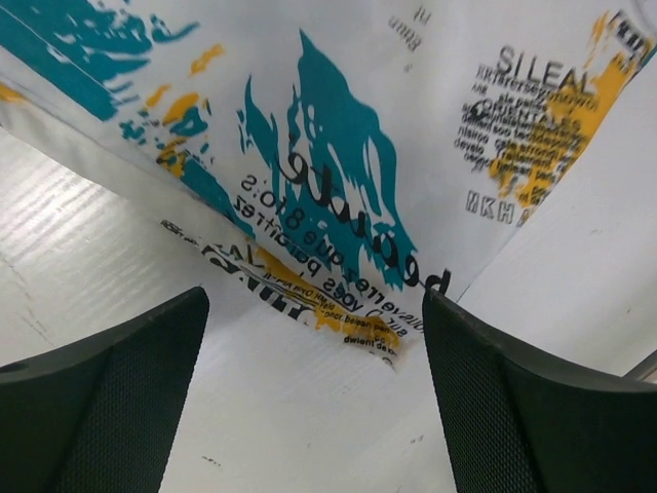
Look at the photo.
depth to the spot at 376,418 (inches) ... 8.9
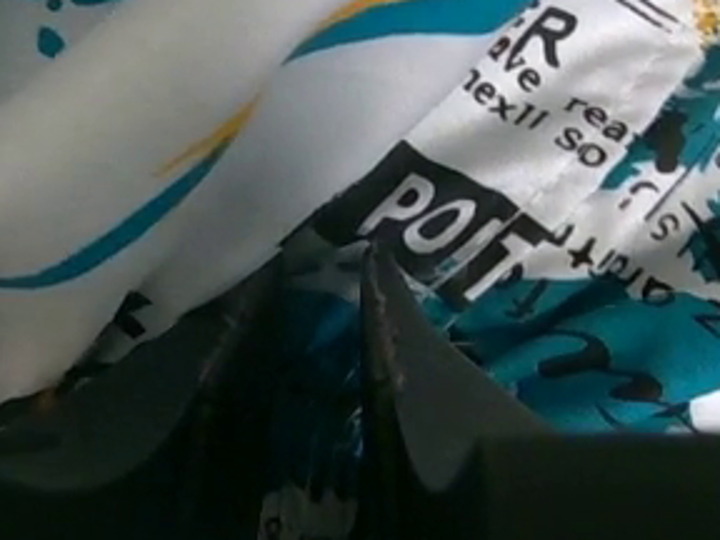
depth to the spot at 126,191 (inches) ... 3.9
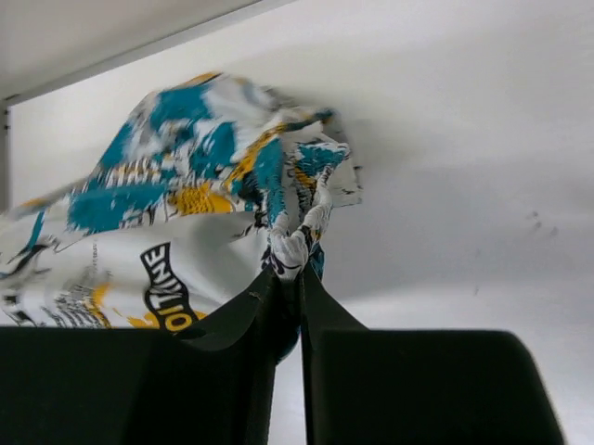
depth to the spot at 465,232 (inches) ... 14.1
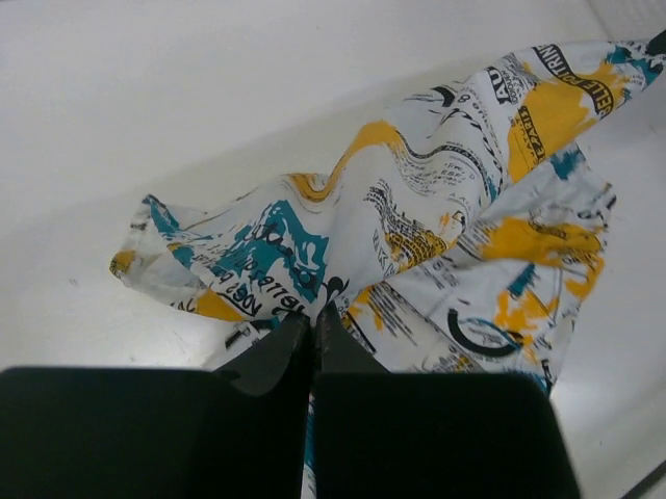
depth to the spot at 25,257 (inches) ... 13.2
